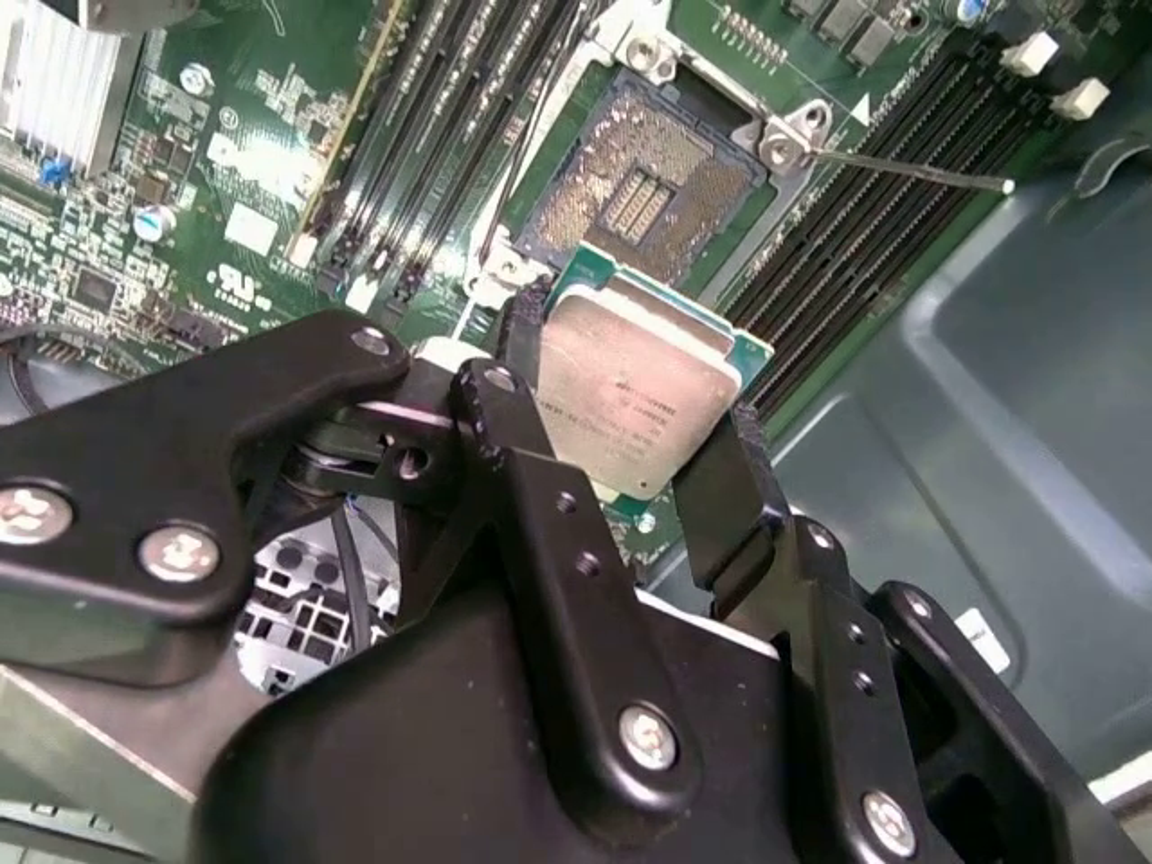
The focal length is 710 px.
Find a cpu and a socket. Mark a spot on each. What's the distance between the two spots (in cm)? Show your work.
Cpu: pixel (634, 387), depth ≈ 14.6 cm
Socket: pixel (657, 179), depth ≈ 20.5 cm
Offset across the image ≈ 6.5 cm
Depth offset = 20.5 - 14.6 = 5.9 cm
Distance = √(offset across the image² + depth offset²) = √(6.5² + 5.9²) = 8.8 cm
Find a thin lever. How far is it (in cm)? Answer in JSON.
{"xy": [900, 168], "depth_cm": 16.2}
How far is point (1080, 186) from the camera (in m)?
0.19
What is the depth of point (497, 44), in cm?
18.6
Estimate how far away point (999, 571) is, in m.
0.16
